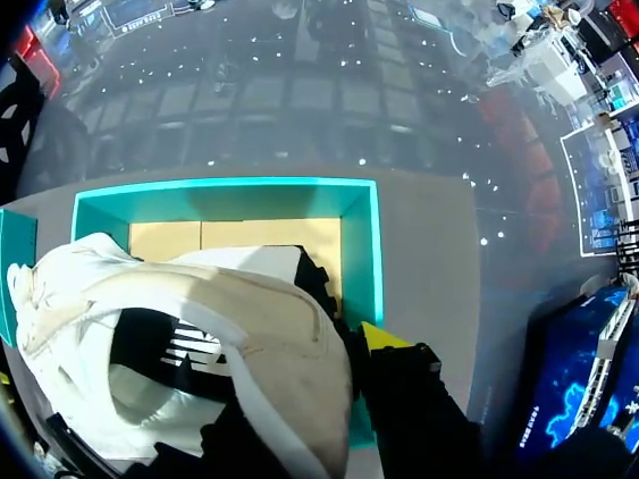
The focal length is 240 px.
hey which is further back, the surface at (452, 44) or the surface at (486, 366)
The more distant is the surface at (452, 44).

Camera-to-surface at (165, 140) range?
13.5 in, roughly.

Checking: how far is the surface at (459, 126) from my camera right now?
It's roughly 17.1 in from the lens.

